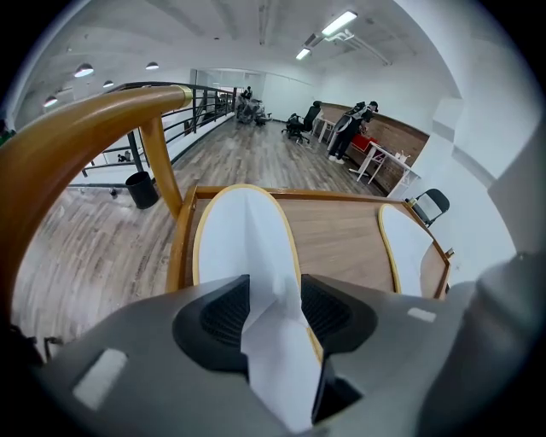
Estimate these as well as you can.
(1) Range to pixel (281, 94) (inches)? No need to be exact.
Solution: 164 in
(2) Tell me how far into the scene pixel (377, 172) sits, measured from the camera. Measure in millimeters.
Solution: 2305 mm
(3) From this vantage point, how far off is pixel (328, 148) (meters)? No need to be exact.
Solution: 3.30 m
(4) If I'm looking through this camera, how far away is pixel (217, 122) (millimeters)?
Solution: 2991 mm
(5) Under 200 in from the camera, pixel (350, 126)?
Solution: Yes
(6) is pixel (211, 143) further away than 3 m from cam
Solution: No
